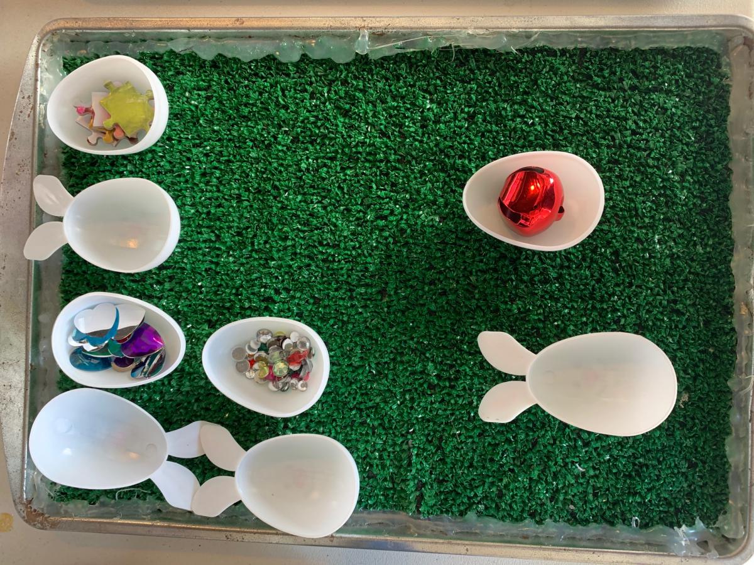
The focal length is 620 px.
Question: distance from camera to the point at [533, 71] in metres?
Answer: roughly 0.324 m

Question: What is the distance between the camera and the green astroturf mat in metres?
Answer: roughly 0.323 m

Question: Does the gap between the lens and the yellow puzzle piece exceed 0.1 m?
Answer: yes

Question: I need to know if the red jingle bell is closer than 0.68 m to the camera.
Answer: yes

